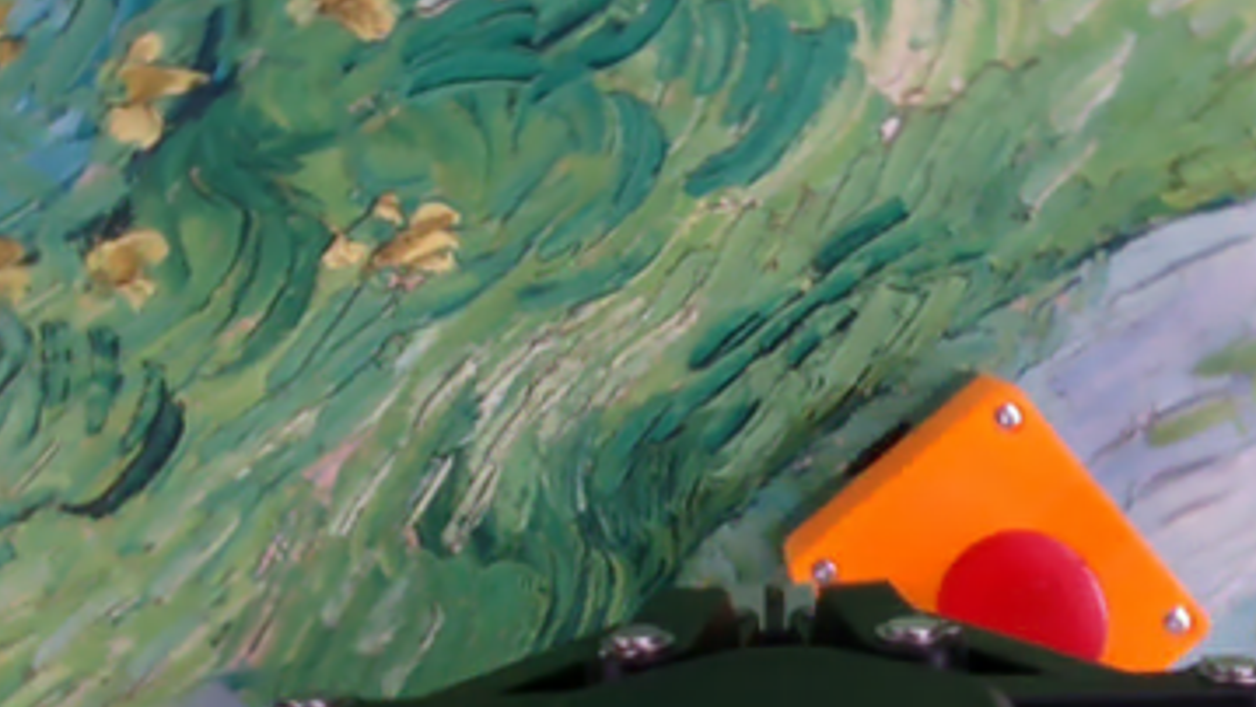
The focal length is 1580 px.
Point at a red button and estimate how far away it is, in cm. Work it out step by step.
Location: (1019, 589)
Opposite edges: (954, 564), (1108, 610)
Size in the image = sqrt((1108 - 954)^2 + (610 - 564)^2) = 161 px
True size: about 3.6 cm
Distance from the camera = focal length * true size / size in the image = 1580 * 3.6 / 161 = 35.3 cm
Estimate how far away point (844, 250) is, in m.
0.448
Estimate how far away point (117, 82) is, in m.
0.436
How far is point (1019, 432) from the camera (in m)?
0.386
